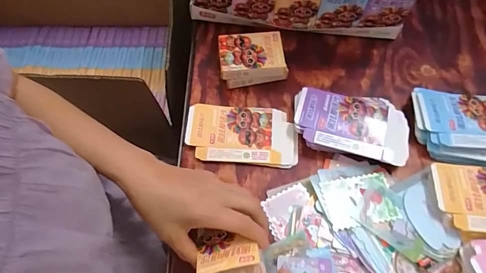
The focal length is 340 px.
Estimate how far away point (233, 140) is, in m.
0.48
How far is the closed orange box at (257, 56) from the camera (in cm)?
51.4
